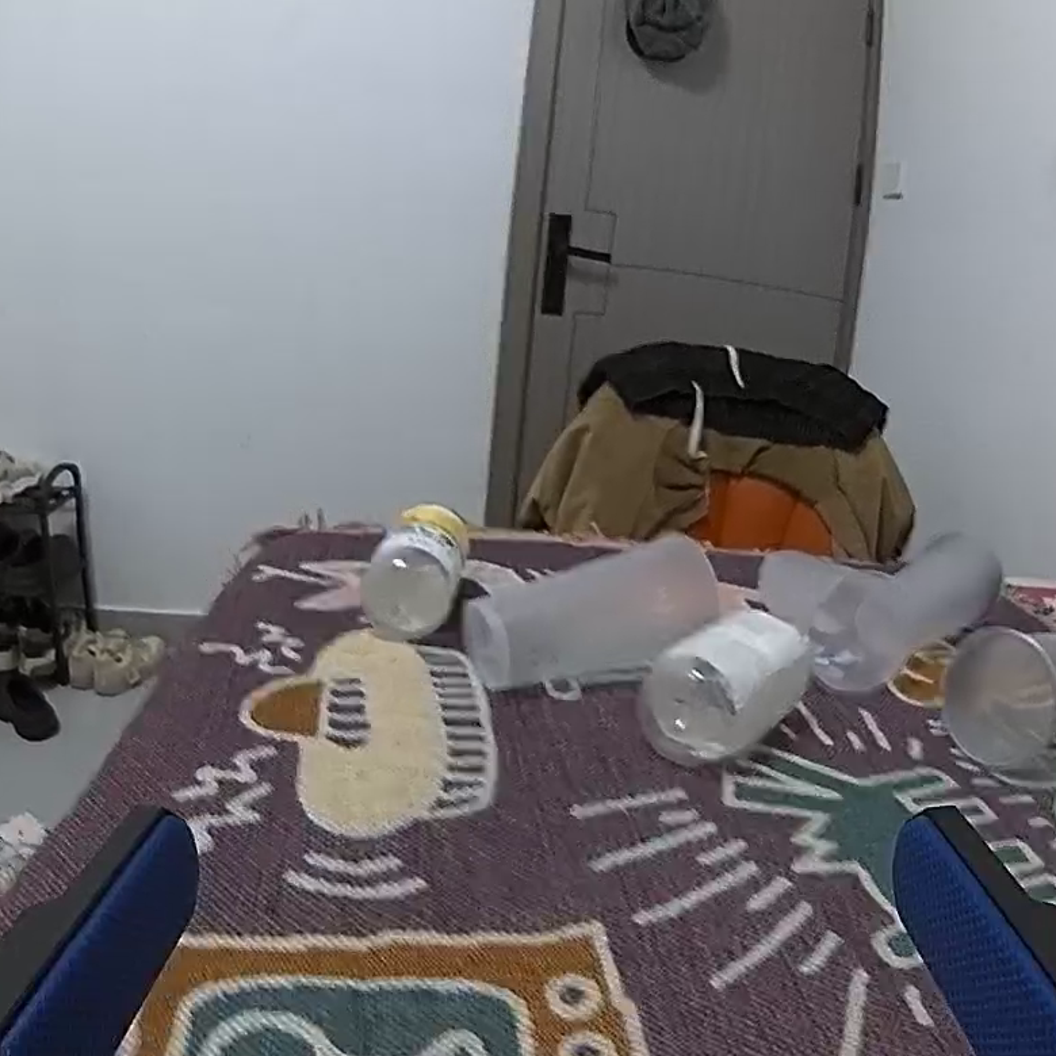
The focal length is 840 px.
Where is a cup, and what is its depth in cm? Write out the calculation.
Pixel: (604, 613)
Opposite edges: (472, 664), (716, 582)
Span in pixels = sqrt((716 - 472)^2 + (664 - 582)^2) = 257 px
Real span ≈ 16.6 cm
Distance = focal length * real span / span in pixels = 840 * 16.6 / 257 = 54.3 cm
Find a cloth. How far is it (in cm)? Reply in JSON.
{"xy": [619, 474], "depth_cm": 130.8}
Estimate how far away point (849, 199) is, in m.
1.887
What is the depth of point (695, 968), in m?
0.304
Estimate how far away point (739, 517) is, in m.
1.370
